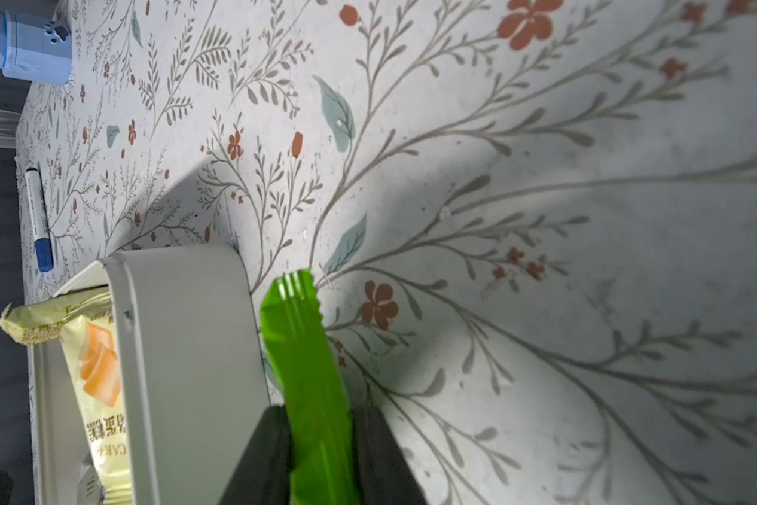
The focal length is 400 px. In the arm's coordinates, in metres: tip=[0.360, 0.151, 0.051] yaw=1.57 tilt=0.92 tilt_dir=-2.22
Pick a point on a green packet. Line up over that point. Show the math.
Green packet: at (305, 355)
Going straight down, the gripper lands at: (428, 376)
Error right in the picture ≈ 0.000 m
Error up in the picture ≈ 0.017 m
Picture right, in the arm's axes = (cos(yaw), sin(yaw)) = (cos(1.57), sin(1.57)) = (0.001, 1.000)
Picture up, in the arm's axes = (-sin(yaw), cos(yaw)) = (-1.000, 0.001)
Move = error right × picture right + error up × picture up = 0.000 × (0.001, 1.000) + 0.017 × (-1.000, 0.001) = (-0.017, 0.000) m
Target = tip + move = (0.360, 0.151) + (-0.017, 0.000) = (0.343, 0.151) m
Length of the move = √((-0.017)² + 0.000²) = 0.017 m
Lined up before moving (within 0.02 m)? 0.017 < 0.02, so yes
